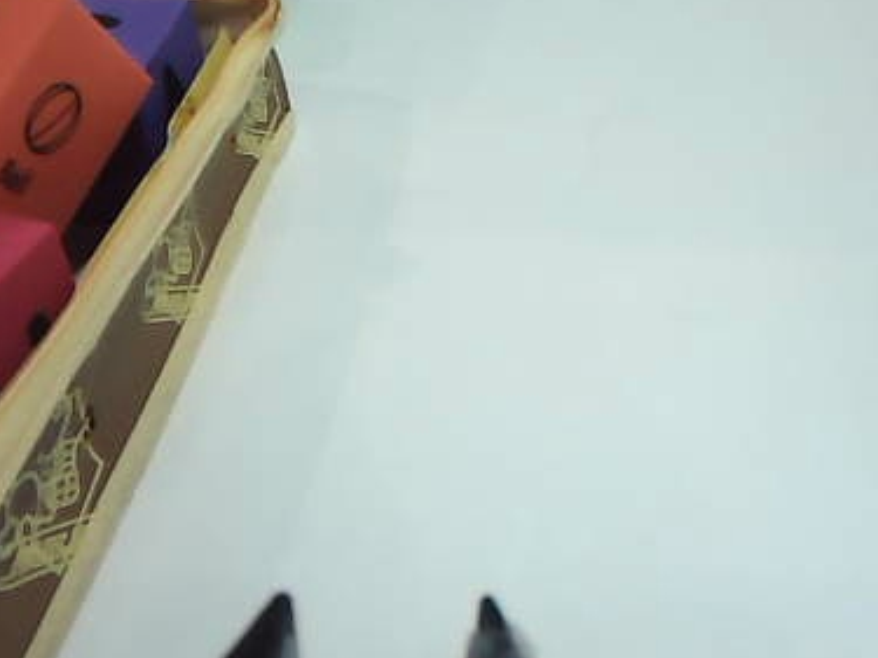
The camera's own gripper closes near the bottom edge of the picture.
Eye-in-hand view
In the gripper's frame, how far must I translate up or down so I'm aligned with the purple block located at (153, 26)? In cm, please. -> 2.3cm down.
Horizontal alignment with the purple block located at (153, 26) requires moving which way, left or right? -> Left.
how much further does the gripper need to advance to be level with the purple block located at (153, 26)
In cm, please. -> About 22.9cm.
